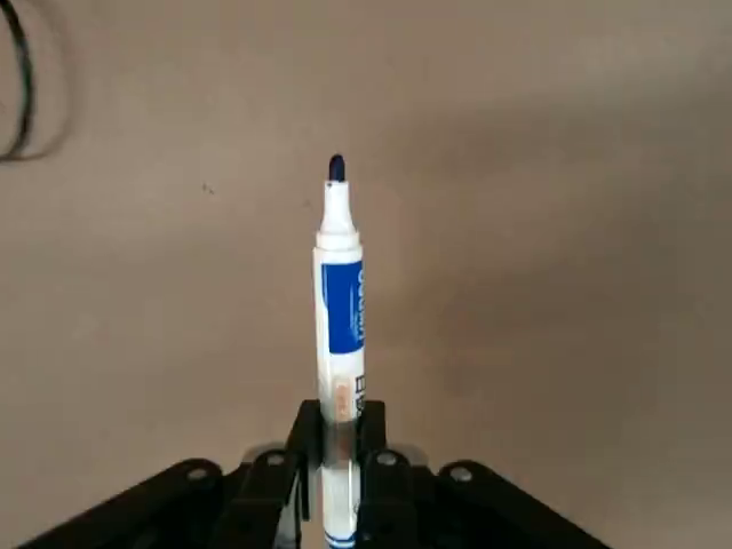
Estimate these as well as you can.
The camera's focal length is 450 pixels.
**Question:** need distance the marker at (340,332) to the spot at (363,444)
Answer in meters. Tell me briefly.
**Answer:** 0.032 m or so.

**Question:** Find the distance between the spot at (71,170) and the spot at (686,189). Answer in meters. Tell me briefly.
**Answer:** Just about 0.322 m.

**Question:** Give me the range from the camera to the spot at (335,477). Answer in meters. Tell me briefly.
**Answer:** I'd estimate 0.144 m.

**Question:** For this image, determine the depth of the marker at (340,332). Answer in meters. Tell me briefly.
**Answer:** Somewhere near 0.132 m.

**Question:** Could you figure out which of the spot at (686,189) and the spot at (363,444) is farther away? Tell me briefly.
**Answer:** The more distant is the spot at (686,189).

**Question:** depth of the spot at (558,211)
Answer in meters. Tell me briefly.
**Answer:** 0.230 m, roughly.

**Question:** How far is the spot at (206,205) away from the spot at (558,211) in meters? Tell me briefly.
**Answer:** 0.186 m

